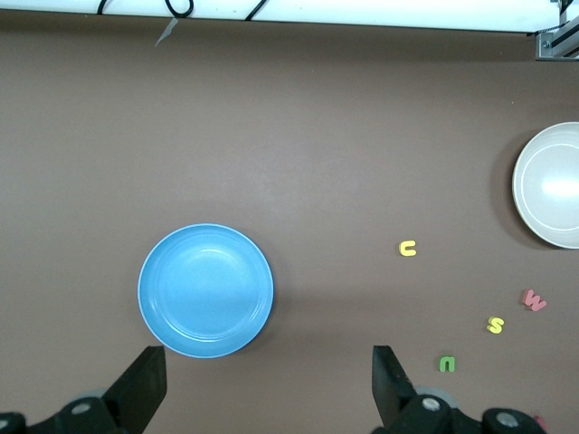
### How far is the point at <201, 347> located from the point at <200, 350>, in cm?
0.4 cm.

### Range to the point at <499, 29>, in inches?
22.1 in.

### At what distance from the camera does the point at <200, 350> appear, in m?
0.519 m.

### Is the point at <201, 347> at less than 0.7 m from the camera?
Yep.

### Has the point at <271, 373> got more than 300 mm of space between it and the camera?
Yep.

